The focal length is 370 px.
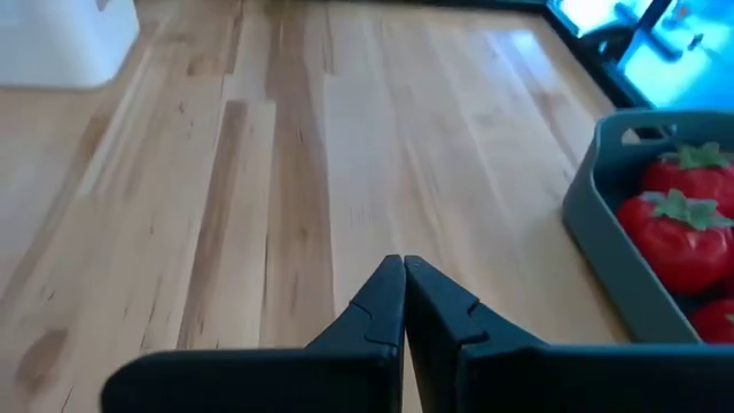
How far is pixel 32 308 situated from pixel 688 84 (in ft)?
10.48

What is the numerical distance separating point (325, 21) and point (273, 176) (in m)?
0.26

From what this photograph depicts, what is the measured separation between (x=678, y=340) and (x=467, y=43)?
38.2cm

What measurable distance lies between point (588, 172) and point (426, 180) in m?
0.12

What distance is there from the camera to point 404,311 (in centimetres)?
7.4

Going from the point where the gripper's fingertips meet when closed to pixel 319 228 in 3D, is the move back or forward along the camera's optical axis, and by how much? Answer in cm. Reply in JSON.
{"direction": "forward", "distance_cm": 15.4}

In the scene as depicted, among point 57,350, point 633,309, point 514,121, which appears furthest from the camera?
point 514,121

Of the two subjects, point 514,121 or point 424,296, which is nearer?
point 424,296

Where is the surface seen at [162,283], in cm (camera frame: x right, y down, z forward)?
(-12.8, 4.7, 22.4)

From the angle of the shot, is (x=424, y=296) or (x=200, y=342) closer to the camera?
(x=424, y=296)

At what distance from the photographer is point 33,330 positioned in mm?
199

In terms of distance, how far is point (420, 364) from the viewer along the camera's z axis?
85mm

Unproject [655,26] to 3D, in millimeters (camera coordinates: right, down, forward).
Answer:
(2135, -1361, 2787)

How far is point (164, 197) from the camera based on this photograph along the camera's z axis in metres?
0.26

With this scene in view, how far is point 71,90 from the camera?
319 millimetres

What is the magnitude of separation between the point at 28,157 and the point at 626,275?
0.42 meters

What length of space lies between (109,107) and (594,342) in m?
0.41

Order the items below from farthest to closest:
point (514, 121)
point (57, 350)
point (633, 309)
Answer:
point (514, 121) > point (633, 309) > point (57, 350)

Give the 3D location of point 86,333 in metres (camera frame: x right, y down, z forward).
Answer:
(-0.157, 0.069, 0.201)

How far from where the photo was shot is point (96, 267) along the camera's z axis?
225mm

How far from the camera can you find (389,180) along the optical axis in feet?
0.98

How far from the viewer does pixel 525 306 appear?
0.24 m

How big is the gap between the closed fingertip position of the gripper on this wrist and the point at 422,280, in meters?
0.02

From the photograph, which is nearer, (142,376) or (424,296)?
(142,376)

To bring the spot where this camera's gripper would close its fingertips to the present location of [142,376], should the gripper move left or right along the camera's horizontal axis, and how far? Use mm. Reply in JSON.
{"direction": "left", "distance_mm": 32}

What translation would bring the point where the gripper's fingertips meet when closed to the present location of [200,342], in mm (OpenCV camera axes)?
(-107, 57, 97)

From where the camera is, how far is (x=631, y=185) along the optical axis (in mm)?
303
